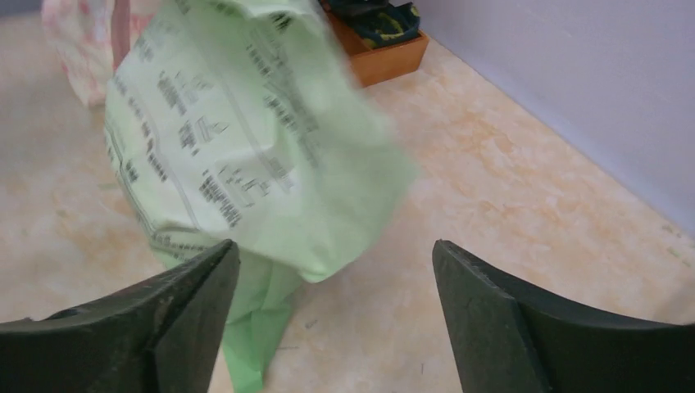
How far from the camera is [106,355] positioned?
6.5 centimetres

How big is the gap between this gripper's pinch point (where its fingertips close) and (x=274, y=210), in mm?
39

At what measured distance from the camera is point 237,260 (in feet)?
0.488

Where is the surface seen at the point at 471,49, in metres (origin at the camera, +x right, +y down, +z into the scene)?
(0.185, -0.223, 0.526)

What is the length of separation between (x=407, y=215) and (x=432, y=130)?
130mm

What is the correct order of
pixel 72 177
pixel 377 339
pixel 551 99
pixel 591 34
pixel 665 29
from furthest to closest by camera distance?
pixel 551 99 → pixel 591 34 → pixel 665 29 → pixel 72 177 → pixel 377 339

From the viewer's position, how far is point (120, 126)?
20.0 centimetres

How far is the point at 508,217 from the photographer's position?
14.38 inches

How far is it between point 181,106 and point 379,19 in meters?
0.323

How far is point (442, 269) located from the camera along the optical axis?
0.138m

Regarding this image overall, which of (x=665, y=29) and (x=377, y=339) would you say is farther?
(x=665, y=29)

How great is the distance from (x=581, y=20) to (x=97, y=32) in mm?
511

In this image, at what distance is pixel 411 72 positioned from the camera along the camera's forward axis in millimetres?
480

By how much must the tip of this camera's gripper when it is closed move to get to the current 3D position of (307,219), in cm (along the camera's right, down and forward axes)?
(-1.5, -1.1, 1.7)

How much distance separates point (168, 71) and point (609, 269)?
414mm

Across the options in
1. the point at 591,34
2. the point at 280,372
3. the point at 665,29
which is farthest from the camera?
the point at 591,34

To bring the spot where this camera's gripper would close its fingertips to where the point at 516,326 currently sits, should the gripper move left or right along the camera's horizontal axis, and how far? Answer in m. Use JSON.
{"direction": "right", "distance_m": 0.043}

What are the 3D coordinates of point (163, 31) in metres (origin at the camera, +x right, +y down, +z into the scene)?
(-0.104, -0.095, 0.199)

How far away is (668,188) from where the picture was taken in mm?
405

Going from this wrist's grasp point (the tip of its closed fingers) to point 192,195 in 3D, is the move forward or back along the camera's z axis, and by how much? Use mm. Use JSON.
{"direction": "forward", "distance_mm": 26}

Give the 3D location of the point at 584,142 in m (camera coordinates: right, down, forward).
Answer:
(0.306, -0.073, 0.453)

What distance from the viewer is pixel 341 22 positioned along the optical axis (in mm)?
440

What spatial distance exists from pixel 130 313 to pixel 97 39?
364 mm

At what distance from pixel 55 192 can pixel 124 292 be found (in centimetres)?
29.0

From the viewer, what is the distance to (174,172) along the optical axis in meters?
0.180

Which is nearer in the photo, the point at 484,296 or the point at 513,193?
the point at 484,296

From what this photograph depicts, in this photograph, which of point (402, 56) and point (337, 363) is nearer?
point (337, 363)
